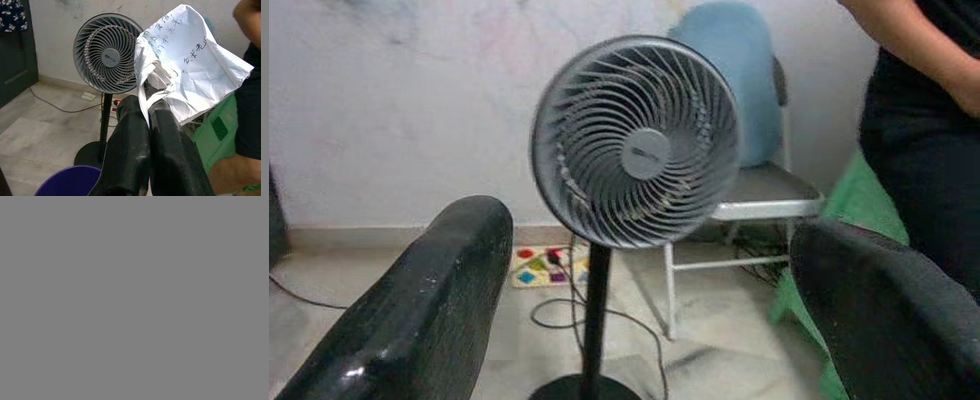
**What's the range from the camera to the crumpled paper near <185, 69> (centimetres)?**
approximately 11 centimeters

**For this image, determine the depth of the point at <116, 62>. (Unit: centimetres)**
approximately 55 centimeters

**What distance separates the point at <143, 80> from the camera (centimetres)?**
approximately 8 centimeters

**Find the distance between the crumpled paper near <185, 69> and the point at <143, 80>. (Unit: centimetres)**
approximately 5 centimeters

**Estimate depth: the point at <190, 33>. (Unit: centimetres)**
approximately 11 centimeters

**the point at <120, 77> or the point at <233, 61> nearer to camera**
the point at <233, 61>

